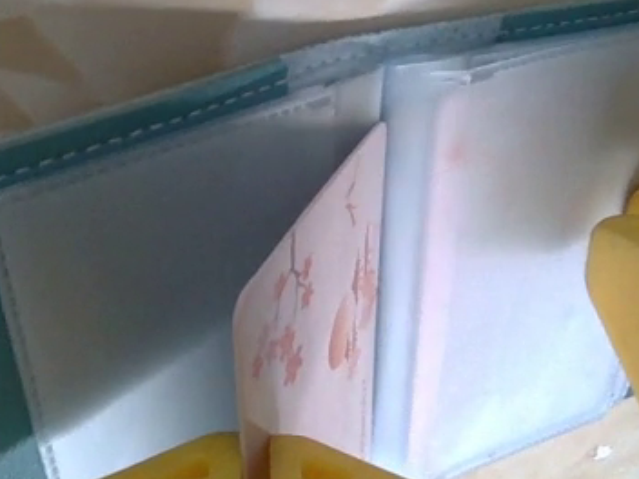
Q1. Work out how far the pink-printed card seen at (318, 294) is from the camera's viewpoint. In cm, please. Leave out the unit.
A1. 10.4

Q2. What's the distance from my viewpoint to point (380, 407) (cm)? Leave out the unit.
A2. 14.6

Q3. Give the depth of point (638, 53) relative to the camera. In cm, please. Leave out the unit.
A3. 13.2

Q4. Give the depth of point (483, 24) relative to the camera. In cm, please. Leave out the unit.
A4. 12.0

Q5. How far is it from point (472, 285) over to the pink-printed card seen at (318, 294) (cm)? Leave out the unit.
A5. 4.4

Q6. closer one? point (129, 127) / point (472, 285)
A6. point (129, 127)

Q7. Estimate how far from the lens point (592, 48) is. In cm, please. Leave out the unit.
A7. 12.6

